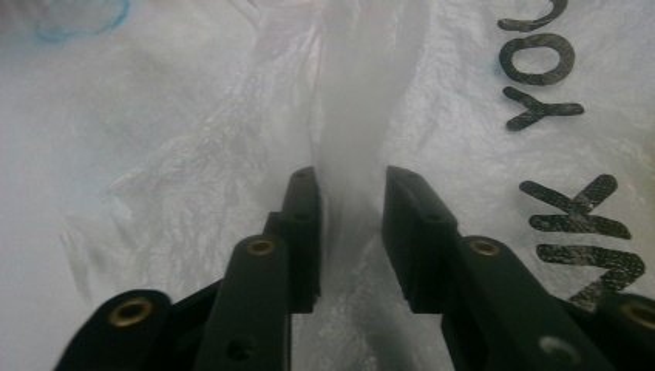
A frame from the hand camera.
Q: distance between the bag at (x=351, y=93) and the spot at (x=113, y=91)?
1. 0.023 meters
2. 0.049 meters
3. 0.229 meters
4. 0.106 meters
4
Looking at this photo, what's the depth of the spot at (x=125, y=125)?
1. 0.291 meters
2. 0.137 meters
2
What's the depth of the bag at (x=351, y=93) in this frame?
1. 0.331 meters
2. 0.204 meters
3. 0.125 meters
3
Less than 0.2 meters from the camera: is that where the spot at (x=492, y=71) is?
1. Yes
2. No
1
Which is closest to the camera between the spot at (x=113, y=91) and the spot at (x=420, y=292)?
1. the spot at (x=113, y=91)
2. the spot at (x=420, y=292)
2
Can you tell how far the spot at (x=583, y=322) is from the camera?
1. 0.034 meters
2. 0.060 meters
2
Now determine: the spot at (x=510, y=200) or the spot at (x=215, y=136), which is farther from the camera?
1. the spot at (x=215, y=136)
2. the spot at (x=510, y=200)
1
